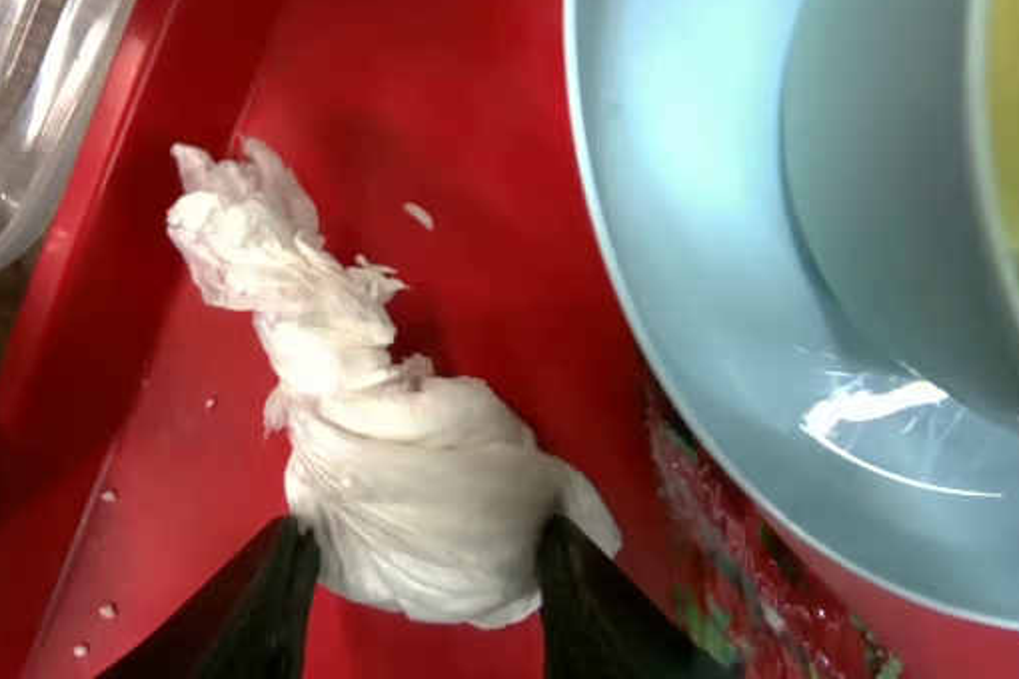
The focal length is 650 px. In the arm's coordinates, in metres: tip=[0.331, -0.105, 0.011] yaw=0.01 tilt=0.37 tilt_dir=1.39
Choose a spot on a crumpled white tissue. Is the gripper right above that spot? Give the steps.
Crumpled white tissue: pixel (384, 458)
Going straight down, the gripper lands at: (420, 550)
Offset right in the picture ≈ -0.005 m
Offset up in the picture ≈ 0.015 m
Picture right, in the arm's axes = (cos(yaw), sin(yaw)) = (cos(0.01), sin(0.01)) = (1.000, 0.010)
Picture up, in the arm's axes = (-sin(yaw), cos(yaw)) = (-0.010, 1.000)
Move = offset right × picture right + offset up × picture up = -0.005 × (1.000, 0.010) + 0.015 × (-0.010, 1.000) = (-0.005, 0.015) m
Target = tip + move = (0.331, -0.105) + (-0.005, 0.015) = (0.326, -0.090) m
Distance to move = √((-0.005)² + 0.015²) = 0.016 m
Lined up (within 0.02 m)? 0.016 < 0.02, so yes
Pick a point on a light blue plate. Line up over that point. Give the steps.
Light blue plate: pixel (688, 220)
Going straight down, the gripper lands at: (420, 550)
Offset right in the picture ≈ 0.044 m
Offset up in the picture ≈ 0.050 m
Picture right, in the arm's axes = (cos(yaw), sin(yaw)) = (cos(0.01), sin(0.01)) = (1.000, 0.010)
Picture up, in the arm's axes = (-sin(yaw), cos(yaw)) = (-0.010, 1.000)
Move = offset right × picture right + offset up × picture up = 0.044 × (1.000, 0.010) + 0.050 × (-0.010, 1.000) = (0.043, 0.050) m
Target = tip + move = (0.331, -0.105) + (0.043, 0.050) = (0.374, -0.055) m
Distance to move = √(0.043² + 0.050²) = 0.066 m
Lined up to begin with (within 0.02 m)? 0.066 ≥ 0.02, so no
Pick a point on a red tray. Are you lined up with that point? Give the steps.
Red tray: pixel (446, 122)
Going straight down, the gripper lands at: (420, 550)
Offset right in the picture ≈ 0.006 m
Offset up in the picture ≈ 0.065 m
Picture right, in the arm's axes = (cos(yaw), sin(yaw)) = (cos(0.01), sin(0.01)) = (1.000, 0.010)
Picture up, in the arm's axes = (-sin(yaw), cos(yaw)) = (-0.010, 1.000)
Move = offset right × picture right + offset up × picture up = 0.006 × (1.000, 0.010) + 0.065 × (-0.010, 1.000) = (0.005, 0.065) m
Target = tip + move = (0.331, -0.105) + (0.005, 0.065) = (0.336, -0.040) m
Distance to move = √(0.005² + 0.065²) = 0.065 m
Lined up (within 0.02 m)? 0.065 ≥ 0.02, so no
